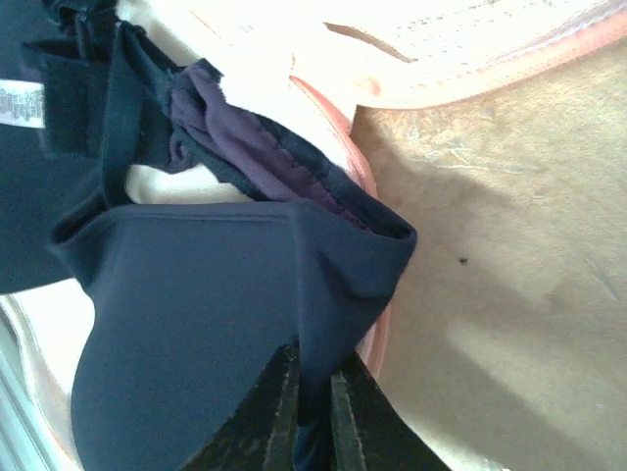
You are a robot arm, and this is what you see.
Give the depth of point <580, 41> relative to the camera.
80mm
please estimate depth for point <29, 355>
205mm
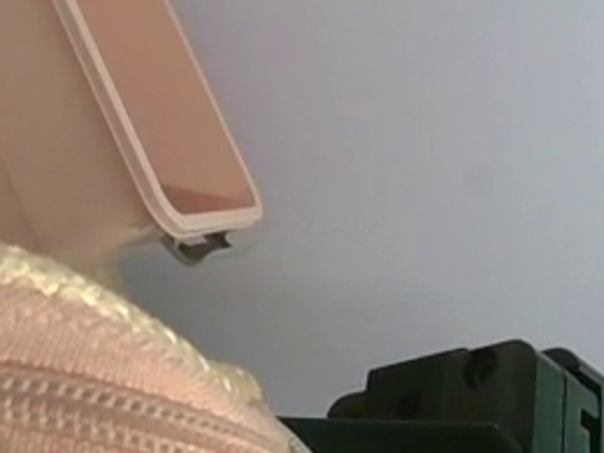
Give the depth of point <149, 447> relative to the camera.
85mm
please estimate depth for point <358, 377>
835mm
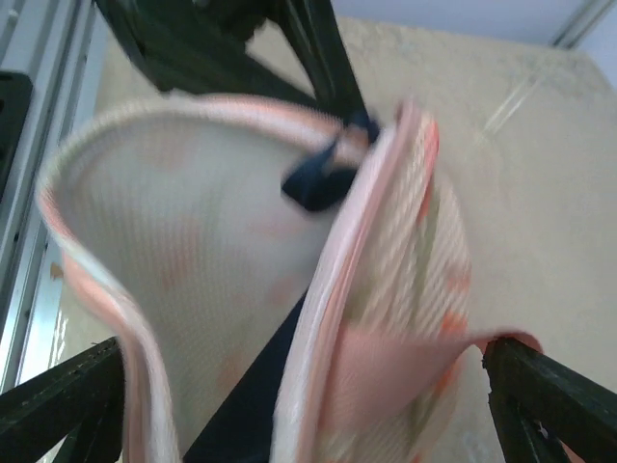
Give the depth of point <347, 70> relative to the camera.
128mm
please estimate depth for point <582, 419>
66mm
